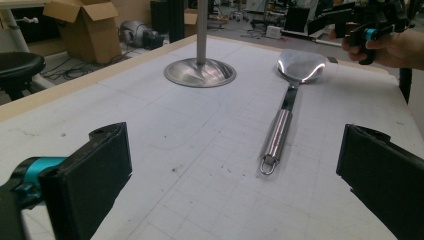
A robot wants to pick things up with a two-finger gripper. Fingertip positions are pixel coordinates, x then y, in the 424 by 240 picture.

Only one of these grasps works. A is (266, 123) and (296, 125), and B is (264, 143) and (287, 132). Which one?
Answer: A

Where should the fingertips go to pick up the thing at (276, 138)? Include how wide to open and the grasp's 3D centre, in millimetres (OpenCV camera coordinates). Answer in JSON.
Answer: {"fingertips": [[260, 133], [294, 143]], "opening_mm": 44, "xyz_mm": [84, 23, 282]}

